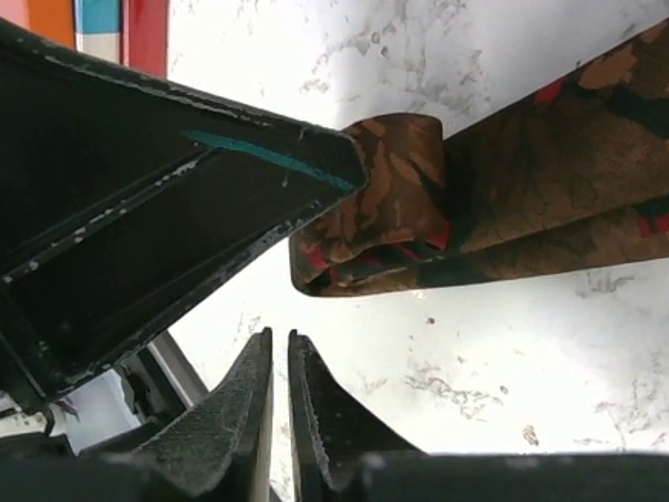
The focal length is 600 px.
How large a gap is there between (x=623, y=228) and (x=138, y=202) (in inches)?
3.98

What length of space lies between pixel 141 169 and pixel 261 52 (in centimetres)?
13.5

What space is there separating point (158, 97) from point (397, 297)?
0.117 metres

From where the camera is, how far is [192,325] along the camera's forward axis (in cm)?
35.3

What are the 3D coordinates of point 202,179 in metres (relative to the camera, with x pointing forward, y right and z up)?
(0.121, -0.027, 0.015)

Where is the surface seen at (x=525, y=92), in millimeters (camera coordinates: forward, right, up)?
(151, 47, 39)

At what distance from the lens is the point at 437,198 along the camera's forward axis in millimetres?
145

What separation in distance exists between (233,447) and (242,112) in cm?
7.0

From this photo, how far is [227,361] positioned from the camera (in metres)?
0.328

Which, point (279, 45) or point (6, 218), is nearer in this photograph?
point (6, 218)

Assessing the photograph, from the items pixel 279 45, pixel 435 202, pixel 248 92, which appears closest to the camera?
pixel 435 202

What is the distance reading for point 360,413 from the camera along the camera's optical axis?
9.3 centimetres

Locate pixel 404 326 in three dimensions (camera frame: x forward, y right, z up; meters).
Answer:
(0.206, 0.024, -0.026)

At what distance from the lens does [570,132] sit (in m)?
0.129

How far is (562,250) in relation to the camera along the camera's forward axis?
14.5 centimetres

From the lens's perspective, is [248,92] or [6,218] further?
[248,92]

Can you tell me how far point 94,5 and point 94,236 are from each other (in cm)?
20.2

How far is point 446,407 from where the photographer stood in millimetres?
199

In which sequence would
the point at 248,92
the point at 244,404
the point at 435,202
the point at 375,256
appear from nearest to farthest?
the point at 244,404 < the point at 435,202 < the point at 375,256 < the point at 248,92

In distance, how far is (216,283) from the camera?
122 millimetres

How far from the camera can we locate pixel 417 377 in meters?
0.207

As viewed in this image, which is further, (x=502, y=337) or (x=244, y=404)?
(x=502, y=337)

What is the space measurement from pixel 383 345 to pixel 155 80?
13.5 centimetres
